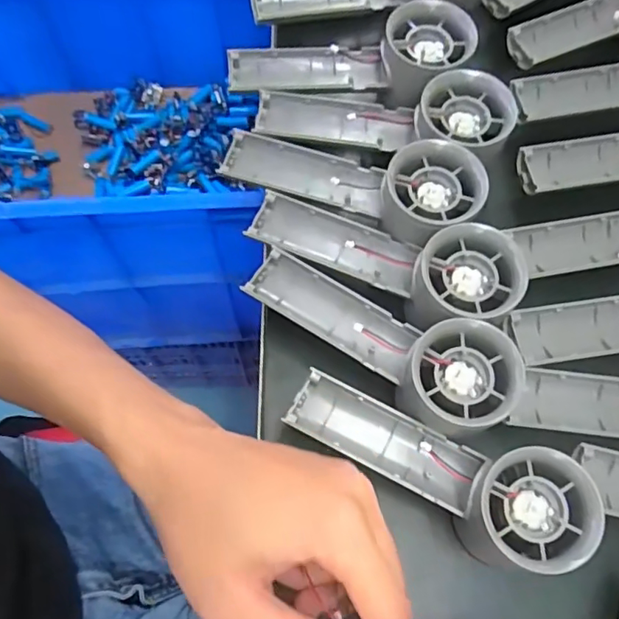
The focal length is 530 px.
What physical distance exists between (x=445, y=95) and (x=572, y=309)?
0.155 meters

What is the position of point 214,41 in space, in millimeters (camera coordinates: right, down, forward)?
(-140, -388, 862)

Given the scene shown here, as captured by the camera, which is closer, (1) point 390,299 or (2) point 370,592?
(2) point 370,592

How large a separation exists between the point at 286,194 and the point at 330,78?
0.100 metres

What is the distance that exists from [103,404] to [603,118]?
36.0 cm

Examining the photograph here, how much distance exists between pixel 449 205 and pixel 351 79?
4.95 inches

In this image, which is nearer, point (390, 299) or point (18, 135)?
point (390, 299)

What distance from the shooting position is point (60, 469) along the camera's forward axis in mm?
427

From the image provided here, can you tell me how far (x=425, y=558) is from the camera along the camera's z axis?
0.952ft

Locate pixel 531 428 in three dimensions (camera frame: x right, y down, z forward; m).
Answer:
(0.121, 0.067, 0.277)

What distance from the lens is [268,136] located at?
0.354m

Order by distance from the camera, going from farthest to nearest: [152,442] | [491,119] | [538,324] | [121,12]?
[121,12] → [491,119] → [538,324] → [152,442]

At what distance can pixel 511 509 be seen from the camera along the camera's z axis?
246 mm

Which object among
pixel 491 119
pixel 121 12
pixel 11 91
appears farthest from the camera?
pixel 11 91

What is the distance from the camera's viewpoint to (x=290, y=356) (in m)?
0.324

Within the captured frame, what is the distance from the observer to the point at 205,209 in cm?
49.8

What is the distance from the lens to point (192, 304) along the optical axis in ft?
2.186

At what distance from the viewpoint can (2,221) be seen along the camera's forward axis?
0.492 m

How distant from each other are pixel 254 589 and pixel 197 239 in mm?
415

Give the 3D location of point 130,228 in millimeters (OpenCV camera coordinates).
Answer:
(-171, -70, 526)

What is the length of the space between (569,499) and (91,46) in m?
0.921

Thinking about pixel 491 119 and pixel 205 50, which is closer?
pixel 491 119

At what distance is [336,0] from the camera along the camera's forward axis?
415 mm
